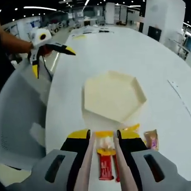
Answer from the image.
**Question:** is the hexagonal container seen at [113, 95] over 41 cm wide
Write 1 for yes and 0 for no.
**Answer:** 0

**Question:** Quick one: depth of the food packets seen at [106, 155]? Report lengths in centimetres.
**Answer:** ~17.6 cm.

